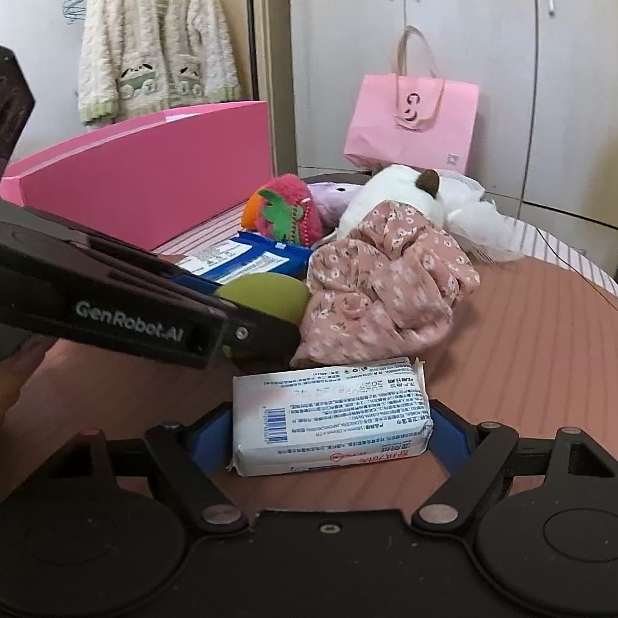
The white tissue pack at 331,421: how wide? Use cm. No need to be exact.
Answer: Measured across, the white tissue pack at 331,421 comes to 4 cm.
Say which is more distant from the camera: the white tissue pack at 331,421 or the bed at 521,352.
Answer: Comparing the bed at 521,352 and the white tissue pack at 331,421, the more distant object is the bed.
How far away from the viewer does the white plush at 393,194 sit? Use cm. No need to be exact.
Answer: The depth of the white plush at 393,194 is 23 cm.
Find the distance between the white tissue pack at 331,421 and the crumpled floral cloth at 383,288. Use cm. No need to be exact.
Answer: The white tissue pack at 331,421 and the crumpled floral cloth at 383,288 are 7 cm apart.
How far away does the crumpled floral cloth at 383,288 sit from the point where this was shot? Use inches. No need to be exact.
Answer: Looking through the camera, the crumpled floral cloth at 383,288 is about 6 in away.
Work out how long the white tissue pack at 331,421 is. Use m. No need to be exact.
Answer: Taking its longest dimension, the white tissue pack at 331,421 measures about 0.07 m.
